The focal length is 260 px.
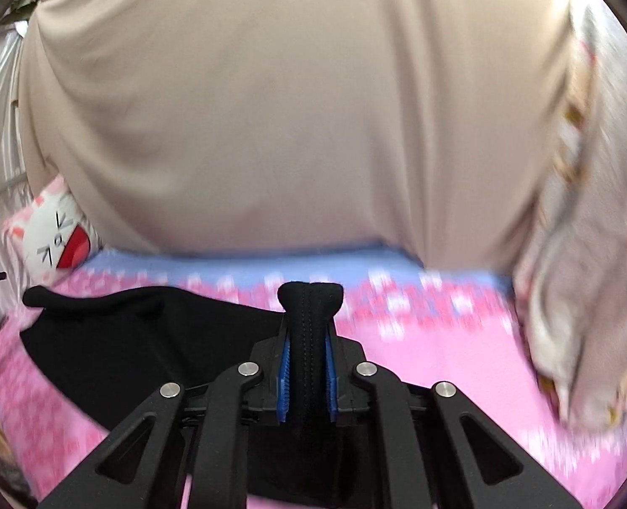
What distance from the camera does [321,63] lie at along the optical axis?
0.278 m

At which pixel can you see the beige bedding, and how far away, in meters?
(288, 126), 0.338 meters

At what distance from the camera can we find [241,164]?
1.240ft

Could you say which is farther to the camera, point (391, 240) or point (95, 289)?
point (95, 289)

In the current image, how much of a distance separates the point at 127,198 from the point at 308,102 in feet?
1.412

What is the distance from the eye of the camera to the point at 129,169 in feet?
1.307

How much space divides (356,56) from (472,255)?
377mm

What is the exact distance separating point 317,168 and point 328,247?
18.6 centimetres

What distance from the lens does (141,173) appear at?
1.314 ft

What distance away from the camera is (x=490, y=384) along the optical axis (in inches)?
8.95

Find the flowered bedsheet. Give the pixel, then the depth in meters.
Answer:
(436, 357), 0.284 meters

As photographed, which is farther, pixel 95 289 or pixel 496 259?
pixel 95 289

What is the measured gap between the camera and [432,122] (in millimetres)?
299

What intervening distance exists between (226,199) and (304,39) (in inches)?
11.36

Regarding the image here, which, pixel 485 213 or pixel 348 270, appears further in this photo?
pixel 348 270

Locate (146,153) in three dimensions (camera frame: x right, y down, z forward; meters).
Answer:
(-0.303, -0.186, 0.375)

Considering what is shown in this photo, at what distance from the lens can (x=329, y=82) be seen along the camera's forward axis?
295mm

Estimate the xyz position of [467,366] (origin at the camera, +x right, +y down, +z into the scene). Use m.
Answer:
(0.194, 0.139, 0.259)

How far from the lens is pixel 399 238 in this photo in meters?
0.469
